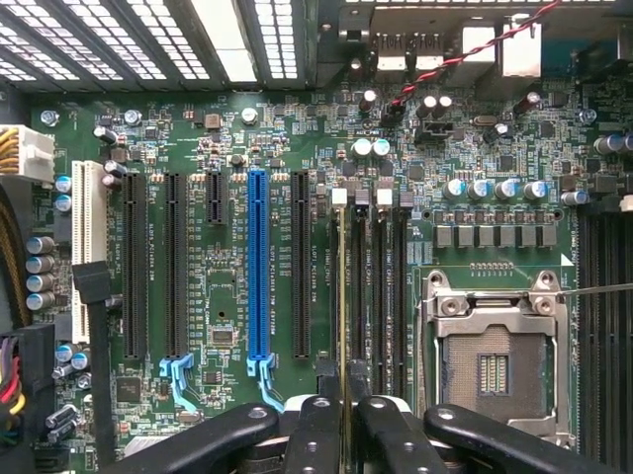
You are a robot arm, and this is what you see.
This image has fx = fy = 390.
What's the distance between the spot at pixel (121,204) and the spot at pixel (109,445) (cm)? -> about 11.9 centimetres
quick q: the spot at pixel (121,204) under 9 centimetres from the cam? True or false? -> false
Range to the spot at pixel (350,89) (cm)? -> about 19.5 centimetres
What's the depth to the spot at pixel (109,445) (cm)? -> about 18.9 centimetres
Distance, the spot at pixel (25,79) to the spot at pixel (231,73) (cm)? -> about 9.7 centimetres
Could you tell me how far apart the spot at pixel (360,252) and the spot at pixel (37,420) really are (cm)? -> about 17.1 centimetres
